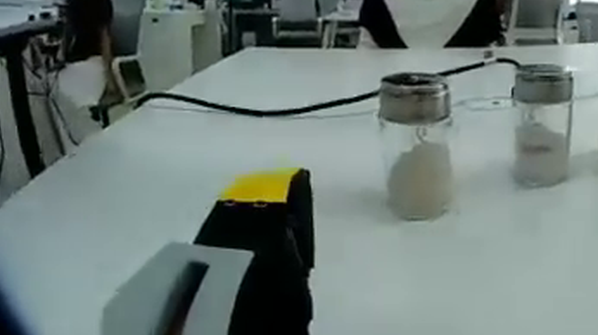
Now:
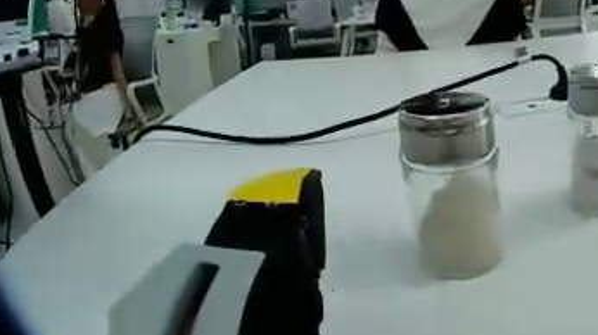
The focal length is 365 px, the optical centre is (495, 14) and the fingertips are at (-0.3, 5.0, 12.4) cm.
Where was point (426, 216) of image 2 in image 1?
[394, 167]
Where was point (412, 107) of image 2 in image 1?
[389, 80]
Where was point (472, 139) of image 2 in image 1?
[434, 104]
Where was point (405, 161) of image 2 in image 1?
[381, 120]
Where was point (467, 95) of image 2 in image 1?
[433, 76]
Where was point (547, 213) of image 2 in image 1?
[494, 181]
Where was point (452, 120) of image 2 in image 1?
[419, 89]
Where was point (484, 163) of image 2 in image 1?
[442, 125]
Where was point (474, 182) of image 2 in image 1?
[433, 145]
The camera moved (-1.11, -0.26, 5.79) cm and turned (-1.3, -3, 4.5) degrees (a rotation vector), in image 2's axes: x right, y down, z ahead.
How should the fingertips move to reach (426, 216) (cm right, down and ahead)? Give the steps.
Same point in image 1: (394, 167)
Lens distortion: too large to triangulate
Depth ≈ 14.7 cm
Right of the camera ≈ -3.2 cm
Down from the camera ≈ 9.3 cm
From the fingertips = (right, down, depth) - fingertips = (-3.2, 9.3, 14.7) - (-0.3, 5.0, 12.4) = (-2.9, 4.3, 2.3) cm
Between the fingers? no
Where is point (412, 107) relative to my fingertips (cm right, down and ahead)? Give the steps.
Same point in image 1: (389, 80)
Lens distortion: small
Without the rotation = (389, 80) rotated by (1.3, 3, -4.5) degrees = (415, 78)
Disparity in y = 78 - 107 = -29 px
Pixels from centre = 78 - 14 = 64 px
Depth = (focal length × move down - pixels from centre × move ahead) / disparity = (365 × (-0.26) - 64 × 5.79) / (-29) = (-94.9 - 370.56) / (-29) = -465.46 / (-29) = 16.1 cm
Right of the camera ≈ -3.8 cm
Down from the camera ≈ 4.3 cm
From the fingertips = (right, down, depth) - fingertips = (-3.8, 4.3, 16.1) - (-0.3, 5.0, 12.4) = (-3.5, -0.7, 3.7) cm
Between the fingers? no
